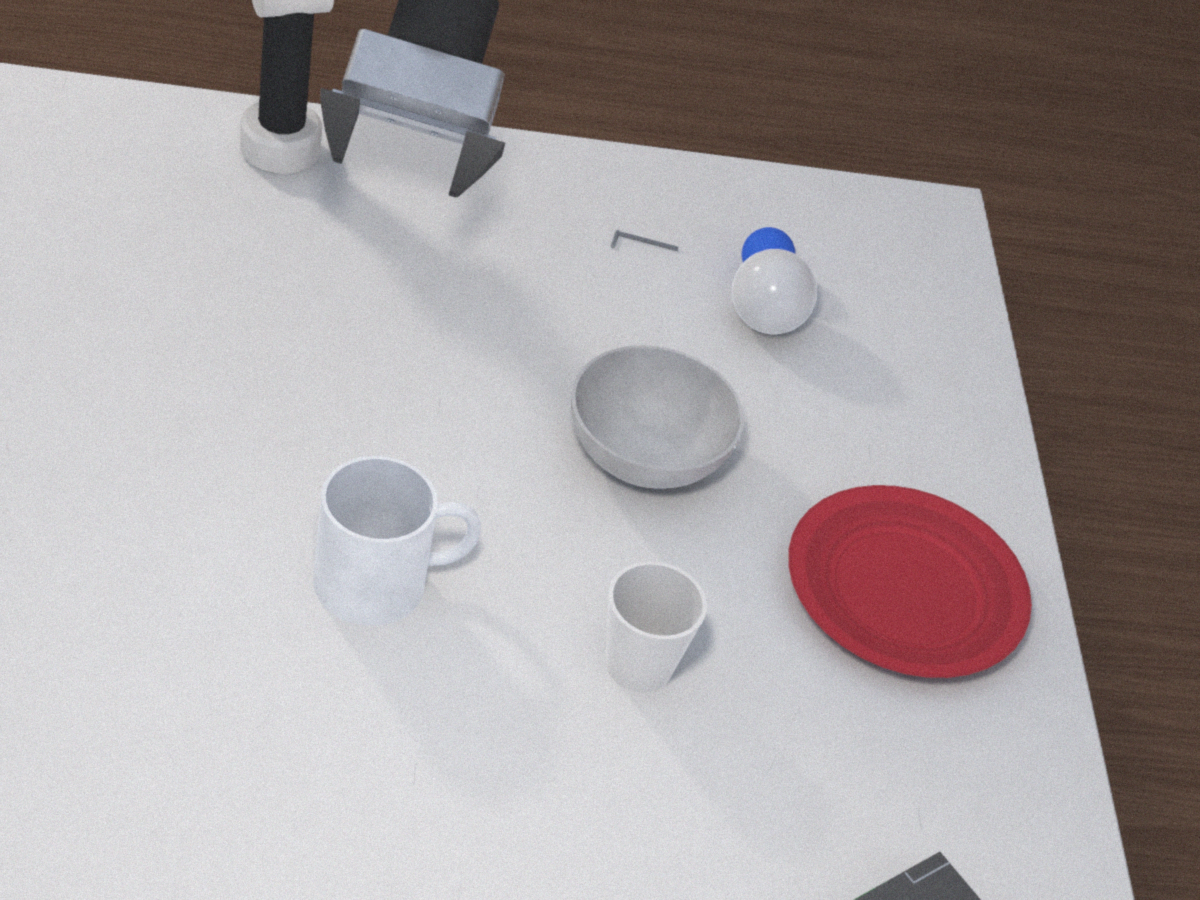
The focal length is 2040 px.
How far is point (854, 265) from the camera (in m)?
1.831
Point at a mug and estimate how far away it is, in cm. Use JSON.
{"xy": [380, 566], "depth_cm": 141.3}
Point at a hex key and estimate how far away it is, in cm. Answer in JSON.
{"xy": [641, 239], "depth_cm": 180.2}
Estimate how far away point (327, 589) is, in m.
1.449
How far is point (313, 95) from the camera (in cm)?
294.4
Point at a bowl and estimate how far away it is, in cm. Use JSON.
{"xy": [655, 415], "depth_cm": 164.7}
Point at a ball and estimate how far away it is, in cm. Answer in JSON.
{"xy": [774, 291], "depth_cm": 169.6}
